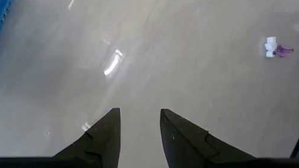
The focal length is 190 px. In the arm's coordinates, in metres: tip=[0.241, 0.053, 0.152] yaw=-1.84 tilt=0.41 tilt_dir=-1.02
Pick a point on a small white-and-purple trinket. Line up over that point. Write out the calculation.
Small white-and-purple trinket: at (276, 49)
Going straight down, the gripper lands at: (98, 91)
Offset right in the image ~ 0.321 m
Offset up in the image ~ 0.066 m
Image right, in the arm's axes = (cos(yaw), sin(yaw)) = (cos(-1.84), sin(-1.84)) = (-0.266, -0.964)
Image up, in the arm's axes = (-sin(yaw), cos(yaw)) = (0.964, -0.266)
Move = offset right * image right + offset up * image up = 0.321 * (-0.266, -0.964) + 0.066 * (0.964, -0.266) = (-0.022, -0.327) m
Goal = tip + move = (0.241, 0.053) + (-0.022, -0.327) = (0.219, -0.274) m
Length of the move = sqrt((-0.022)**2 + (-0.327)**2) = 0.328 m
Lined up to begin with (within 0.02 m)? 0.328 >= 0.02, so no
